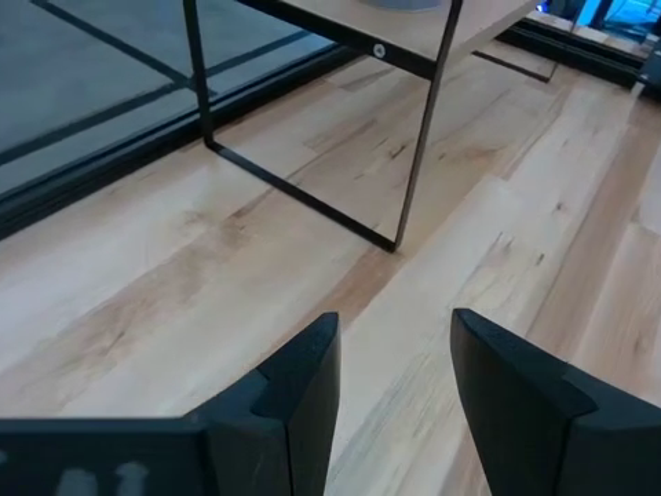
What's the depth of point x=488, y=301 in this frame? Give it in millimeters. Approx. 316 mm
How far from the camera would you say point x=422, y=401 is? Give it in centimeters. Approx. 26.1 cm
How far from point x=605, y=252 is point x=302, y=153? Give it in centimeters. Approx. 27.8 cm
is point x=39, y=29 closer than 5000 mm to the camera Yes
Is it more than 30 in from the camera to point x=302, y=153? No
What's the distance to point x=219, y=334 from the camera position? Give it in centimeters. Approx. 28.1 cm
